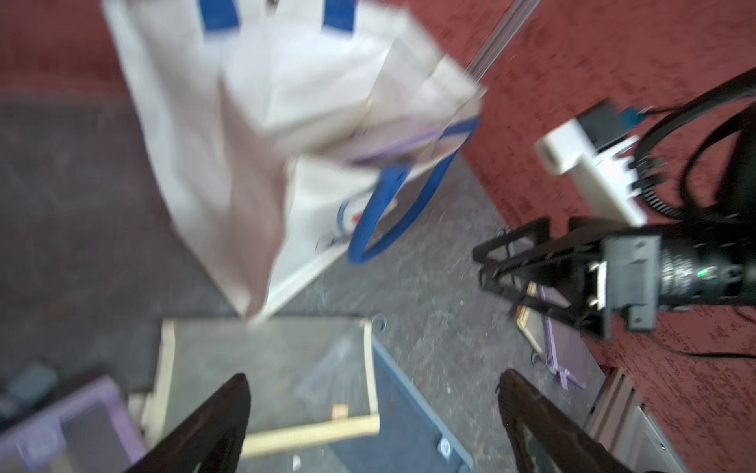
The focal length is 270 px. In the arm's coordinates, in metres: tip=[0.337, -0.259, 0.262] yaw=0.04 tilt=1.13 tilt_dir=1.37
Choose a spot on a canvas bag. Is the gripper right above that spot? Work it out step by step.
Canvas bag: at (256, 81)
Where the gripper would land: (270, 414)
Gap right in the image: about -0.097 m
Gap up in the image: about 0.278 m
Image right, in the arm's axes = (cos(yaw), sin(yaw)) = (cos(0.04), sin(0.04)) = (0.999, 0.040)
Image up, in the arm's axes = (-sin(yaw), cos(yaw)) = (-0.040, 0.999)
Move = gap right * image right + gap up * image up = -0.097 * (0.999, 0.040) + 0.278 * (-0.040, 0.999) = (-0.108, 0.274) m
New position = tip + move = (0.337, -0.259) + (-0.108, 0.274) = (0.229, 0.015) m
Length of the move = sqrt((-0.108)^2 + 0.274^2) = 0.295 m
Lined up (within 0.02 m)? 0.295 >= 0.02, so no
